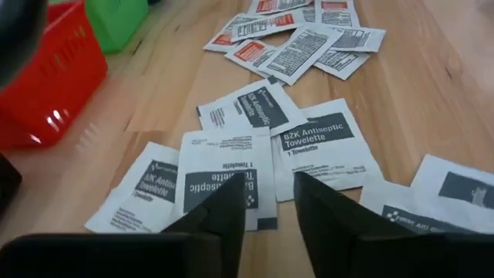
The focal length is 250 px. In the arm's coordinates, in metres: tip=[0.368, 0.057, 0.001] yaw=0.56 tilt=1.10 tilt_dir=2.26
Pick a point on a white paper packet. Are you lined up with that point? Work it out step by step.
White paper packet: pixel (296, 56)
Spot straight below the gripper: (275, 193)
Offset right in the picture ≈ 0.023 m
Offset up in the picture ≈ 0.102 m
Picture right, in the arm's axes = (cos(yaw), sin(yaw)) = (cos(0.56), sin(0.56)) = (0.847, 0.531)
Picture up, in the arm's axes = (-sin(yaw), cos(yaw)) = (-0.531, 0.847)
Move = offset right × picture right + offset up × picture up = 0.023 × (0.847, 0.531) + 0.102 × (-0.531, 0.847) = (-0.035, 0.099) m
Goal = tip + move = (0.368, 0.057) + (-0.035, 0.099) = (0.333, 0.156) m
Distance to move = √((-0.035)² + 0.099²) = 0.105 m
Lined up (within 0.02 m)? 0.105 ≥ 0.02, so no
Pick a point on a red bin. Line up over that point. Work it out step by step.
Red bin: pixel (43, 99)
Spot straight below the gripper: (275, 193)
Offset right in the picture ≈ -0.141 m
Offset up in the picture ≈ 0.069 m
Picture right, in the arm's axes = (cos(yaw), sin(yaw)) = (cos(0.56), sin(0.56)) = (0.847, 0.531)
Picture up, in the arm's axes = (-sin(yaw), cos(yaw)) = (-0.531, 0.847)
Move = offset right × picture right + offset up × picture up = -0.141 × (0.847, 0.531) + 0.069 × (-0.531, 0.847) = (-0.156, -0.016) m
Goal = tip + move = (0.368, 0.057) + (-0.156, -0.016) = (0.212, 0.041) m
Distance to move = √((-0.156)² + (-0.016)²) = 0.157 m
Lined up already (within 0.02 m)? 0.157 ≥ 0.02, so no
